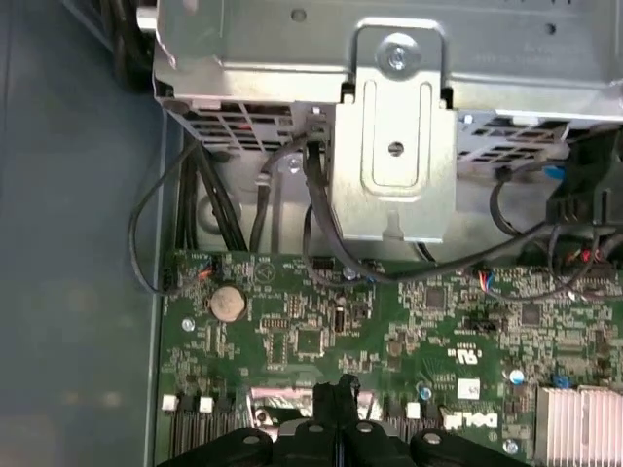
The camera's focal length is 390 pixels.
(1) Is the spot at column 18, row 84 farther from the camera than the spot at column 547, row 435, or is it the other way around?
Solution: the spot at column 547, row 435
(2) Is the spot at column 15, row 406 farther from the camera than the spot at column 572, row 113, or is it the other way around?
Solution: the spot at column 572, row 113
(3) Is the spot at column 266, row 211 farther from the camera than the spot at column 572, row 52, or is it the other way around?
Solution: the spot at column 266, row 211
(4) What's the camera's distance to the spot at column 567, row 49? I need it in inches. Round it.
Solution: approx. 6 in
(5) Straight-line distance, the spot at column 18, row 84 to the spot at column 572, row 52? I need it in inches. Round it.
Solution: approx. 8 in
